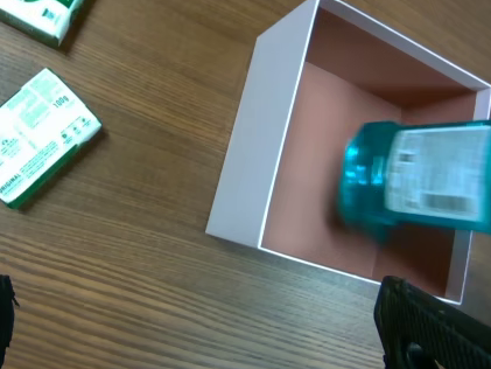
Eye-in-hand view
1. the bottle near [467, 175] less than 3 inches from the end effector fingertips
(Y/N)
N
